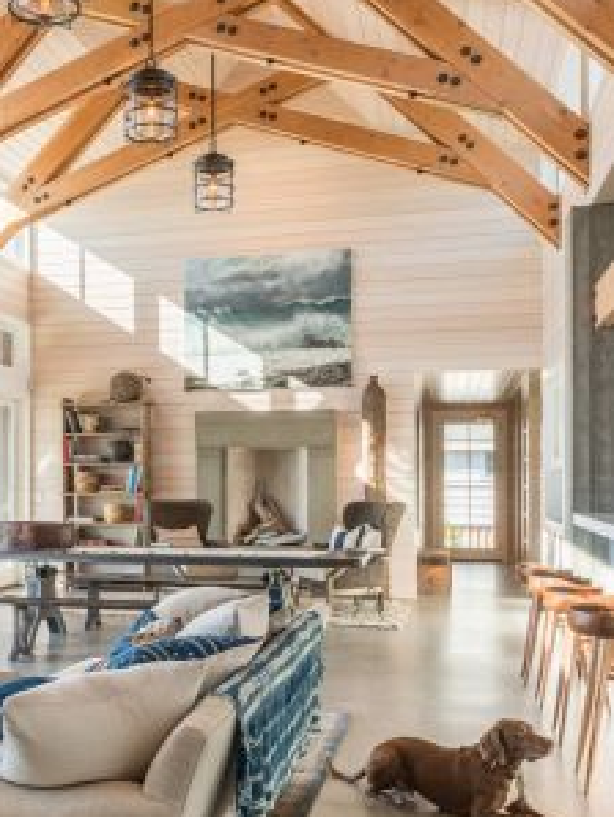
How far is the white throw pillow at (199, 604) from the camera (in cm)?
497.3
